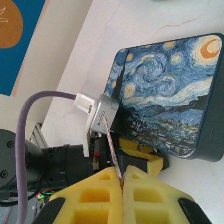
Of the point at (83, 193) and the point at (56, 131), which lies nearer to the camera?
Answer: The point at (83, 193)
I want to know how far the point at (10, 214) is from the camera. Measure in cm.
Answer: ~71.3 centimeters
distance the point at (5, 25) and the point at (10, 214)
Measure in cm.
Answer: ~68.6 centimeters
Report the depth value at the point at (5, 25). Measure in cm.
Answer: ~59.7 centimeters
How far from the camera would you say the point at (223, 25) is? Measure in cm.
Answer: ~25.1 centimeters
What is the depth value of the point at (12, 190)? Measure in cm.
Answer: ~18.1 centimeters
how far the point at (12, 190) from the point at (53, 171)
Measure in cm.
Answer: ~5.2 centimeters
Give an estimate of the distance between the point at (56, 131) and the point at (83, 193). Measure in cm.
Answer: ~55.4 centimeters
